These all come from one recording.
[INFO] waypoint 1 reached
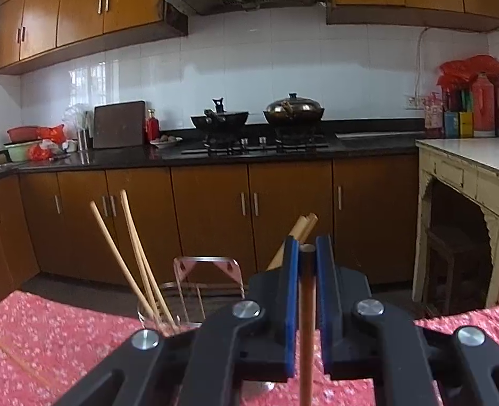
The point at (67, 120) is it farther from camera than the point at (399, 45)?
yes
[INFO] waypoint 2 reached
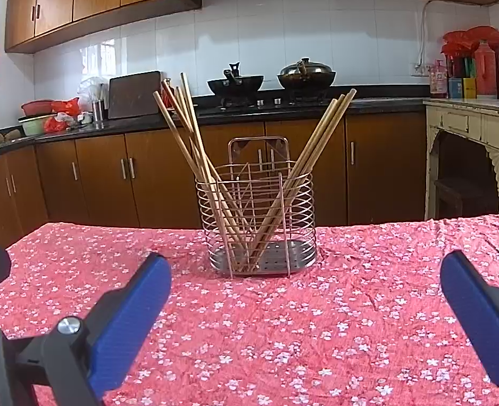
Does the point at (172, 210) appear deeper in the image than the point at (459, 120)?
yes
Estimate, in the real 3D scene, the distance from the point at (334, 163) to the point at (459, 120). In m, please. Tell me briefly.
approx 0.66m
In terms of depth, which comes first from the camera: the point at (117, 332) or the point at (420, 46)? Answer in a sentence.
Pretty sure it's the point at (117, 332).
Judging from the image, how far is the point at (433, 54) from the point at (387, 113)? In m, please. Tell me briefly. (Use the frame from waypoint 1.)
Estimated: 0.52m.
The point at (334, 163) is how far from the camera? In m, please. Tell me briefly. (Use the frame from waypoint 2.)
Somewhere near 1.52m.
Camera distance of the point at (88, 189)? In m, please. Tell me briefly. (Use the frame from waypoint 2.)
Roughly 1.80m.
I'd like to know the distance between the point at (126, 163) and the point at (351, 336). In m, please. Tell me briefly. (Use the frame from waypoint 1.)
Best guess: 1.64m.
